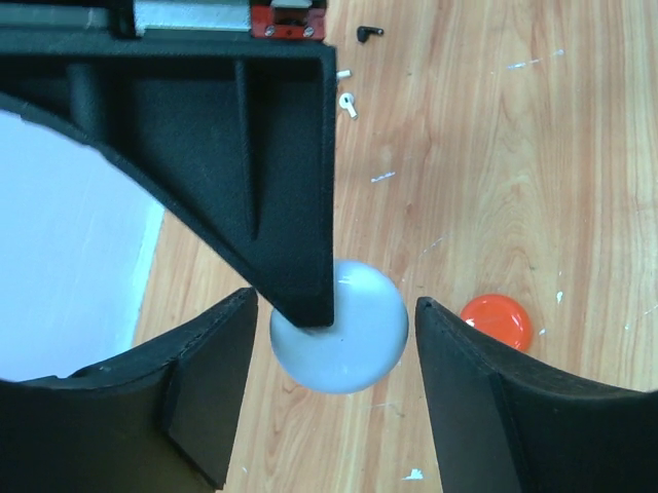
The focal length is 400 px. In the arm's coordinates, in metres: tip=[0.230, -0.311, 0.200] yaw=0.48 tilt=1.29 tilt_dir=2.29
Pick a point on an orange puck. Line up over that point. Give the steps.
Orange puck: at (497, 315)
Spot straight below the gripper: (333, 300)
Error right in the image ~ 0.005 m
Error up in the image ~ 0.016 m, after correcting for the viewing angle (in raw pixels, the point is below the landing spot)
Image right, in the arm's axes = (cos(yaw), sin(yaw)) = (cos(0.48), sin(0.48)) = (0.887, 0.462)
Image up, in the arm's axes = (-sin(yaw), cos(yaw)) = (-0.462, 0.887)
Move = error right * image right + error up * image up = 0.005 * (0.887, 0.462) + 0.016 * (-0.462, 0.887) = (-0.003, 0.017) m
Target = tip + move = (0.230, -0.311) + (-0.003, 0.017) = (0.227, -0.294) m
Distance to move = sqrt((-0.003)**2 + 0.017**2) = 0.017 m
Lined up before moving (within 0.02 m)? 0.017 < 0.02, so yes
